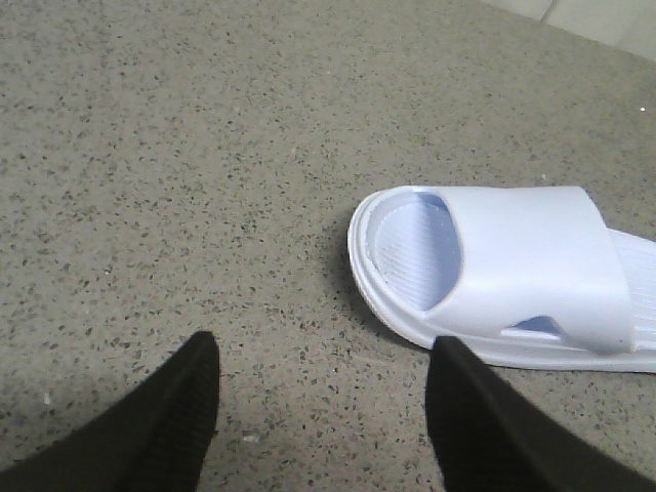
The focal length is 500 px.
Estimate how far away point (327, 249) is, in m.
0.265
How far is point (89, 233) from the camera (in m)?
0.228
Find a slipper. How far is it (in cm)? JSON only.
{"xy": [518, 272], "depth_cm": 23.1}
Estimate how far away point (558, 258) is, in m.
0.237
